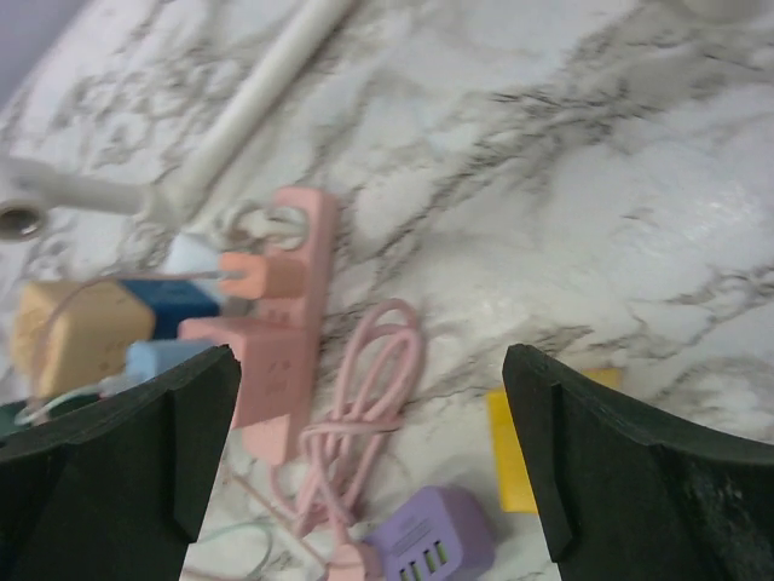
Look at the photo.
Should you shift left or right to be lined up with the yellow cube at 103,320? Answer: Left.
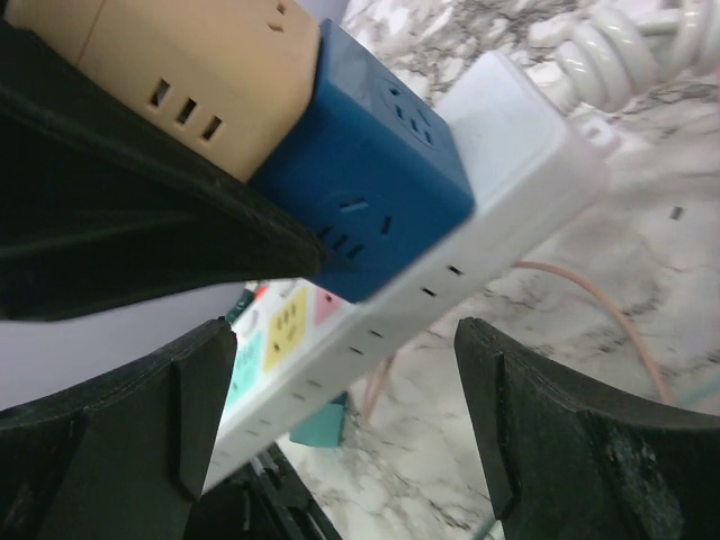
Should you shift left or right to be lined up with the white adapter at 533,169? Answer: Right.
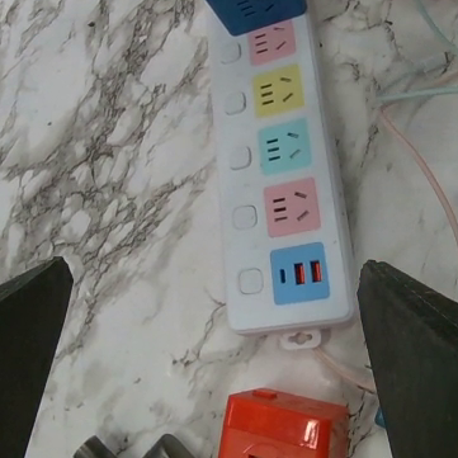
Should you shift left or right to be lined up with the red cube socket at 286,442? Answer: Right.
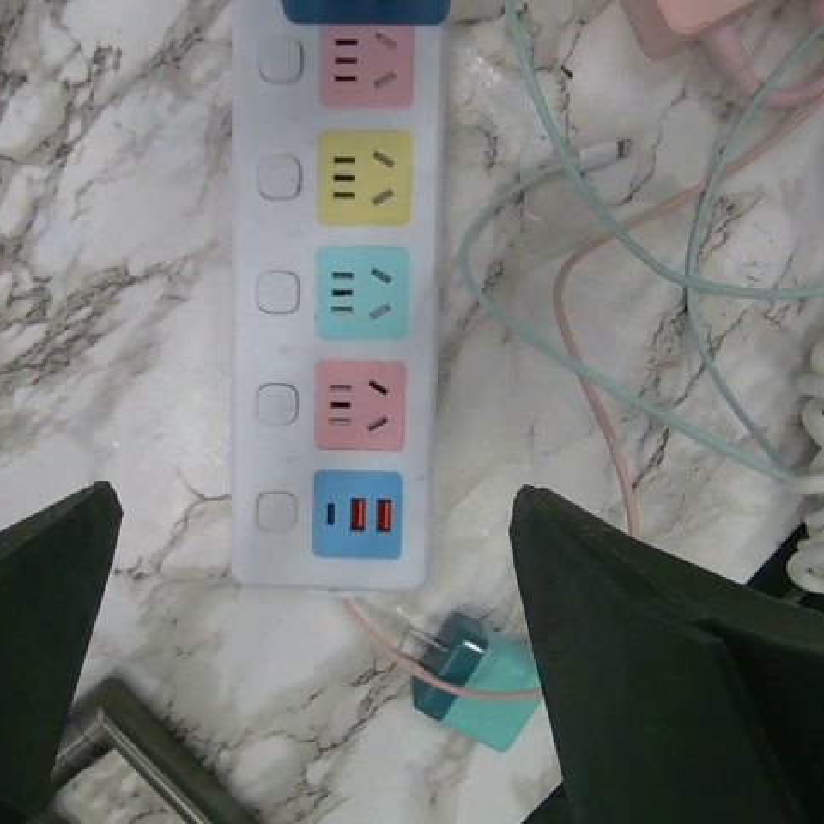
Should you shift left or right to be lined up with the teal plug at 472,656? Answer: Right.
